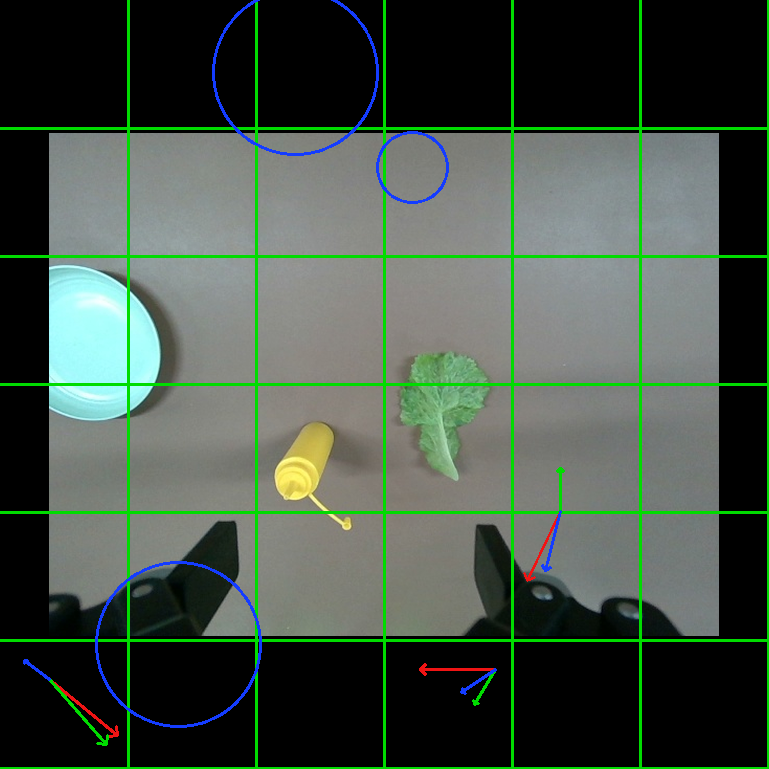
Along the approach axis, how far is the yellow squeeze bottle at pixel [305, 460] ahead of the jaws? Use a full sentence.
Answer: The gripper's remaining advance to be level with the yellow squeeze bottle at pixel [305, 460] is 26.6 cm.
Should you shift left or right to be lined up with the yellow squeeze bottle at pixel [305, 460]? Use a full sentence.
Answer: Horizontally, the yellow squeeze bottle at pixel [305, 460] is offset from the gripper to the left.
